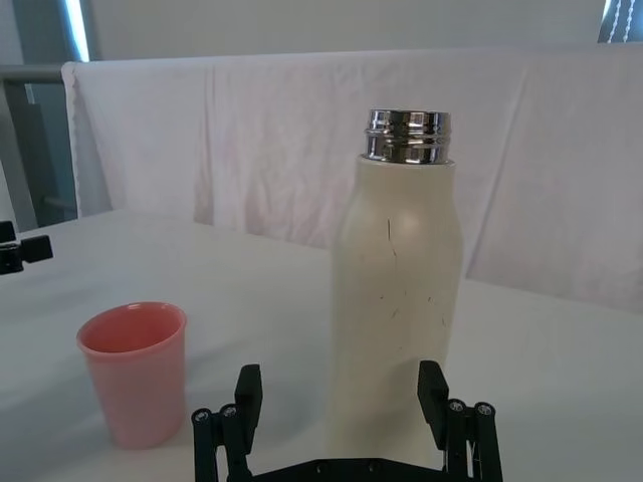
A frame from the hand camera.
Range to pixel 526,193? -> 53.7 cm
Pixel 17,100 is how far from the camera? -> 108.4 cm
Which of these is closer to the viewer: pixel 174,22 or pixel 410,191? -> pixel 410,191
